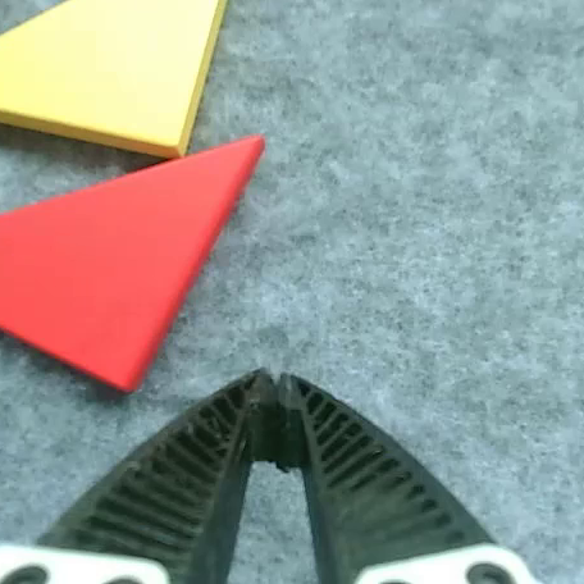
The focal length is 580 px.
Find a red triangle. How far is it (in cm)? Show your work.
Pixel: (83, 273)
Opposite edges: (73, 192), (134, 386)
Span in the image = sqrt((134 - 73)^2 + (386 - 192)^2) = 203 px
True span ≈ 4.7 cm
Depth = focal length * true span / span in the image = 580 * 4.7 / 203 = 13.4 cm
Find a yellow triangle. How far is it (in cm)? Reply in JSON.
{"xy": [109, 65], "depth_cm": 14.3}
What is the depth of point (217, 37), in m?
0.154
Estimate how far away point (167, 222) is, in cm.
13.4
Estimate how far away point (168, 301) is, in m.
0.131
